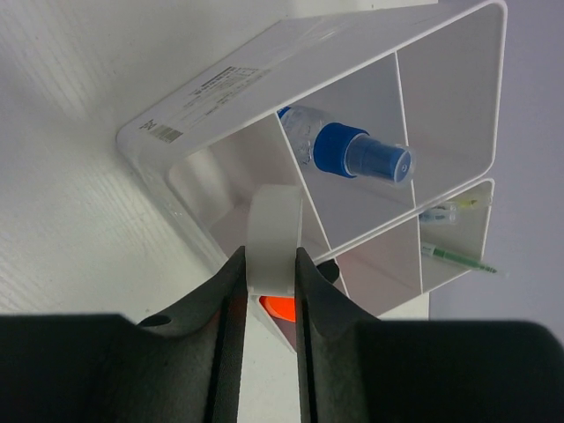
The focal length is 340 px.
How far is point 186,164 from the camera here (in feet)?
0.71

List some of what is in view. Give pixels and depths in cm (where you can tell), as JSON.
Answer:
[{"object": "green pen", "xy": [454, 258], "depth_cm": 26.7}, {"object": "tube", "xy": [352, 152], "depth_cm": 14.4}, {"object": "whitish tape ring", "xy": [274, 236]}]

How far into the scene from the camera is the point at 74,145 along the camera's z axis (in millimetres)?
174

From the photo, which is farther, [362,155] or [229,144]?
[229,144]

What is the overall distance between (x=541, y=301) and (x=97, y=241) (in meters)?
0.58

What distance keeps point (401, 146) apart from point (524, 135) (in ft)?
1.11

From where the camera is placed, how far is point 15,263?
17.5 centimetres

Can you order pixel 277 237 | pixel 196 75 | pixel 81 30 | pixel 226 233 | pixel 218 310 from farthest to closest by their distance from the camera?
pixel 226 233, pixel 196 75, pixel 81 30, pixel 277 237, pixel 218 310

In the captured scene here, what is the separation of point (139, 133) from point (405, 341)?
6.51 inches

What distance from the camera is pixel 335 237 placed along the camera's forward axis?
0.20 m

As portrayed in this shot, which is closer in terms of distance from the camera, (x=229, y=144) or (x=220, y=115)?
(x=220, y=115)

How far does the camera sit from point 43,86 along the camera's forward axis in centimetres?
15.8

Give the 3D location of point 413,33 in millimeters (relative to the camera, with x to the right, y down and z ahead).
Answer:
(51, -73, 137)

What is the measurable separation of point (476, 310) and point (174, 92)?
2.095 ft

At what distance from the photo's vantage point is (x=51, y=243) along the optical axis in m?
0.18

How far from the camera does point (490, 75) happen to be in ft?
0.53

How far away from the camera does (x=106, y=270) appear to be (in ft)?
0.69

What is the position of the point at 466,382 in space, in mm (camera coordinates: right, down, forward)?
(19, 18, 36)
